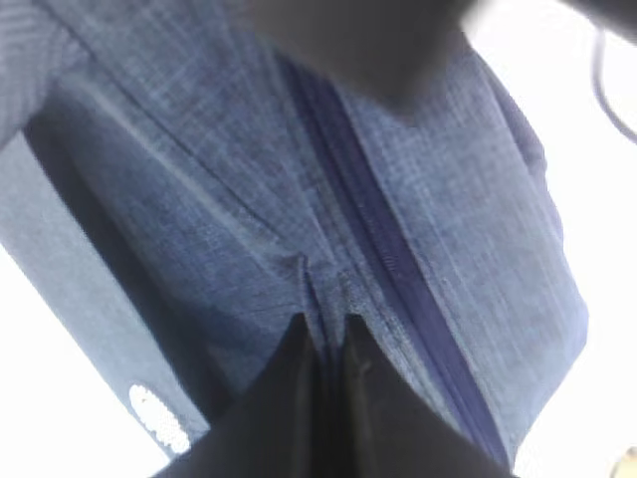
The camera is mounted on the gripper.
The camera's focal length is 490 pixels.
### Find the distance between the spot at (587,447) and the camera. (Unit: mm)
368

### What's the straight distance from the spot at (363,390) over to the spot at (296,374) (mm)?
13

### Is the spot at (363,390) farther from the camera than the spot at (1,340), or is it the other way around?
spot at (1,340)

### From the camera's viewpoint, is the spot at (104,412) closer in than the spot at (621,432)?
Yes

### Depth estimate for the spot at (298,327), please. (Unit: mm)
108

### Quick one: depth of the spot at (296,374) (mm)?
88

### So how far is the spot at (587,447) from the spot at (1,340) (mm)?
392

